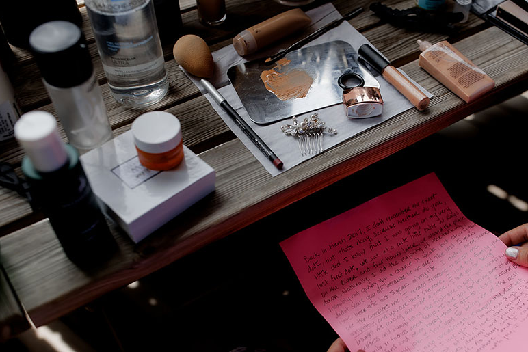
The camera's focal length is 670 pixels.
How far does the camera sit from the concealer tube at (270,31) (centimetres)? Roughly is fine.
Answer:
Its depth is about 75 centimetres.
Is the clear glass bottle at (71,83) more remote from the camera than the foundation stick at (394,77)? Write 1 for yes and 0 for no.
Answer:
0
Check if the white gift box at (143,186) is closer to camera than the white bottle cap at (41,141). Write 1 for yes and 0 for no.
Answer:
0
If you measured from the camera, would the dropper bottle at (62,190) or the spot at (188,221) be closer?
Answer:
Pretty sure it's the dropper bottle at (62,190).
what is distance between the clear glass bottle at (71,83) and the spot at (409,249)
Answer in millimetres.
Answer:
Around 370 millimetres, point to point.
